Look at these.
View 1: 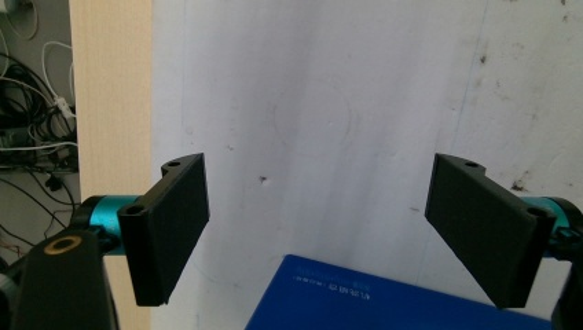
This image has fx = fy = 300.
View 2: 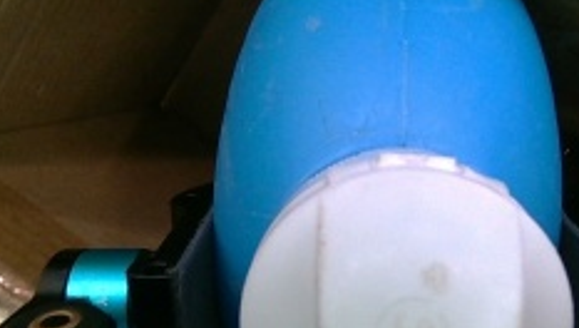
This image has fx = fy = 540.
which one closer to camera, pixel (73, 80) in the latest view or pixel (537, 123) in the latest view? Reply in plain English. Comparing how far pixel (73, 80) in the latest view and pixel (537, 123) in the latest view are from the camera, the nearer is pixel (537, 123) in the latest view.
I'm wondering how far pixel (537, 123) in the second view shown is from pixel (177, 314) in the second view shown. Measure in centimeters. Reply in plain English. Measured in 3D, the distance from pixel (177, 314) in the second view shown to pixel (537, 123) in the second view shown is 5.9 centimetres.
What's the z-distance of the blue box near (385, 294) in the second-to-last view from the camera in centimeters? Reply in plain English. The blue box near (385, 294) in the second-to-last view lies at roughly 18.3 centimetres from the camera.
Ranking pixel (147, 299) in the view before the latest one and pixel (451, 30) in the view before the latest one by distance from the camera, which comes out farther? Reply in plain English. Comparing how far pixel (147, 299) in the view before the latest one and pixel (451, 30) in the view before the latest one are from the camera, the farther is pixel (451, 30) in the view before the latest one.
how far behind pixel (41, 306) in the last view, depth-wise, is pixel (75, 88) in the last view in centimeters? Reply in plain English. Along the optical axis, pixel (75, 88) in the last view is offset behind pixel (41, 306) in the last view by 8.4 centimetres.
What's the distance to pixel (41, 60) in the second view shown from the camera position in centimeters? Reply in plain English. Looking through the camera, pixel (41, 60) in the second view shown is about 13.2 centimetres away.
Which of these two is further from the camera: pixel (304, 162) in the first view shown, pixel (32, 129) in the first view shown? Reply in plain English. Out of pixel (304, 162) in the first view shown and pixel (32, 129) in the first view shown, the one further from the camera is pixel (32, 129) in the first view shown.
